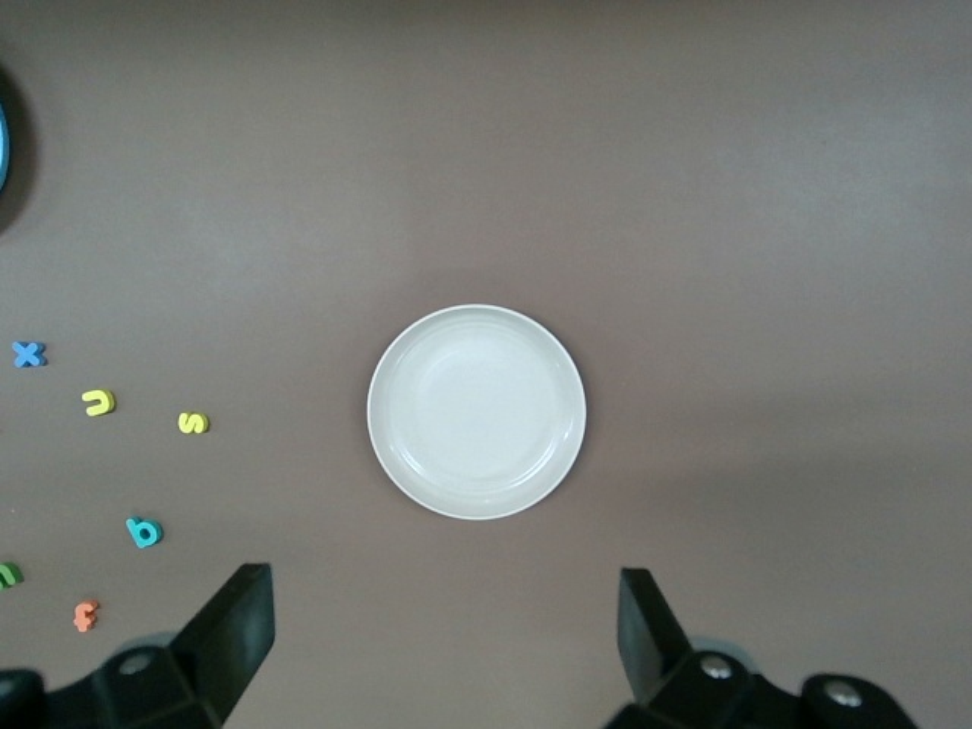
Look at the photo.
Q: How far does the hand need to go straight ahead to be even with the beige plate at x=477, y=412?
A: 38.8 cm
